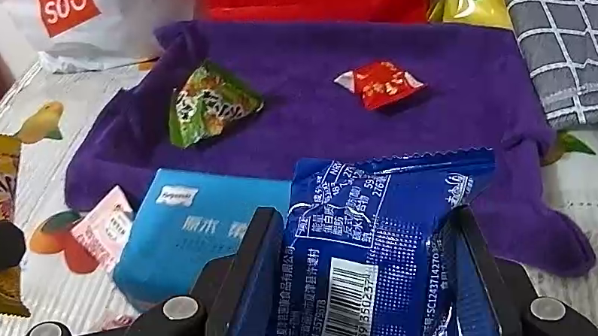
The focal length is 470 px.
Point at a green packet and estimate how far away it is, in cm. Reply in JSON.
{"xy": [210, 98], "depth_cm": 35.7}
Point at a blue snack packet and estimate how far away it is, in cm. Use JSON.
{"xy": [365, 285], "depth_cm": 10.0}
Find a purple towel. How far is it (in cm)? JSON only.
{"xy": [478, 98], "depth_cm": 38.9}
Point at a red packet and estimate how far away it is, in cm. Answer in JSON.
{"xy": [382, 81], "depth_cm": 38.8}
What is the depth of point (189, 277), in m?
0.219
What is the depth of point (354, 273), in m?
0.101
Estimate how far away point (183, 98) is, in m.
0.369
